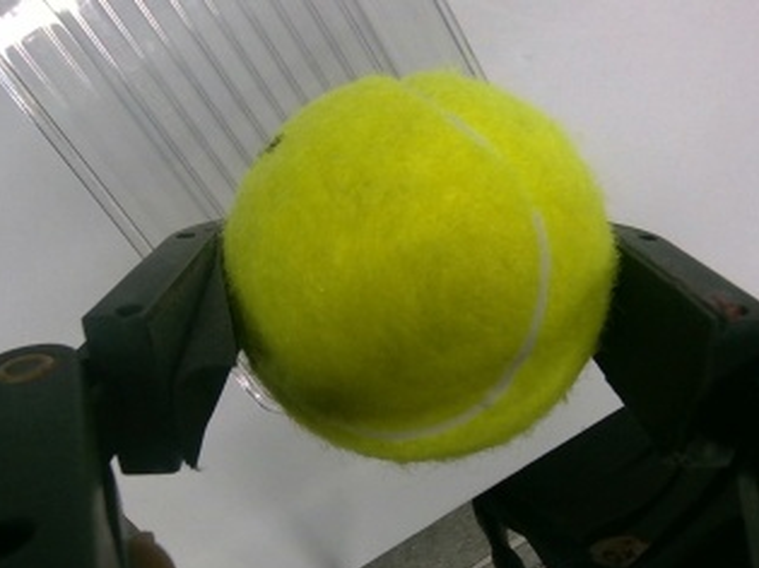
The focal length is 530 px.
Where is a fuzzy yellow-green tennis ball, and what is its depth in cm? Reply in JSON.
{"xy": [420, 241], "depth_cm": 5.9}
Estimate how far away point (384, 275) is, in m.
0.059
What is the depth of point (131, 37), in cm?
18.3
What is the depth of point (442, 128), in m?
0.064
